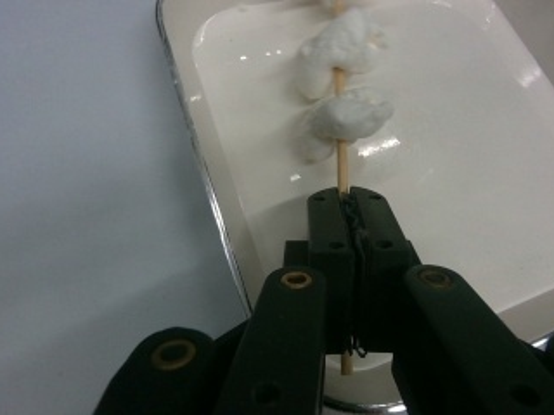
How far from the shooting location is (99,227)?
114mm

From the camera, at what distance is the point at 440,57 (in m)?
0.144

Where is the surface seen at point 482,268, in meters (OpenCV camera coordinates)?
(0.064, 0.019, 0.112)

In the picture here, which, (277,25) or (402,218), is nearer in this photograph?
(402,218)

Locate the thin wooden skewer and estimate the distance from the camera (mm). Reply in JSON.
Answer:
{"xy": [340, 173], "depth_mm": 101}

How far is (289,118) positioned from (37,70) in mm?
86

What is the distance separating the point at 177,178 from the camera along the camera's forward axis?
120 mm

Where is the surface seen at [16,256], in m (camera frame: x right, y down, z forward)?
(-0.071, 0.014, 0.109)

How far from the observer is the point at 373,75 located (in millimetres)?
138

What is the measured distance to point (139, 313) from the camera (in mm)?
105

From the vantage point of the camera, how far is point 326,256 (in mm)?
76

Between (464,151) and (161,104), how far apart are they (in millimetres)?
106

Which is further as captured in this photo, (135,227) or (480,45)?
(480,45)

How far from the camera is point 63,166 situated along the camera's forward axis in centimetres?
12.0

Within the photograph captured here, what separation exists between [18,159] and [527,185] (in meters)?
0.166

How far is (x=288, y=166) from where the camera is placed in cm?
12.2

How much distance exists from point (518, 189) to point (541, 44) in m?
0.068
